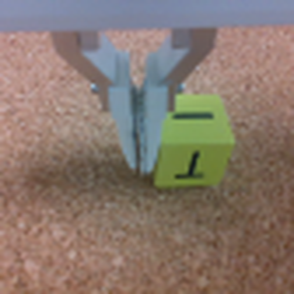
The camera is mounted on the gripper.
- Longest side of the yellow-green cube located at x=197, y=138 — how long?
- Somewhere around 4.3 centimeters.
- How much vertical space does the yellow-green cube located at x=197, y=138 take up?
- I'd say 4.0 centimeters.
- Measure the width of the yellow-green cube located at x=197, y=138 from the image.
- Around 3.1 centimeters, I'd say.
